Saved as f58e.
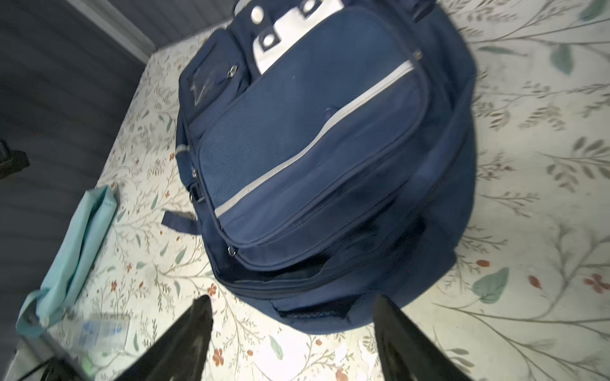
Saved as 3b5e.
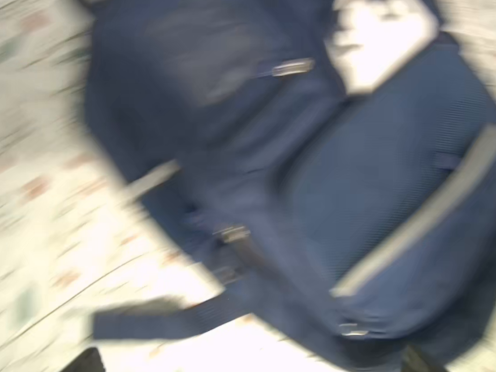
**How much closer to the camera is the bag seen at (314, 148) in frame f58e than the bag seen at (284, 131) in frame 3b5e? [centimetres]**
5.2 centimeters

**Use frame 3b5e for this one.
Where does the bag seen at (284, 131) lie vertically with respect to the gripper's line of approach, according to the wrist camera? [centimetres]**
1.7 centimeters up

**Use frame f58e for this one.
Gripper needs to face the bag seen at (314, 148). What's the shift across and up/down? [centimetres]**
2.0 centimeters to the right; 2.8 centimeters up

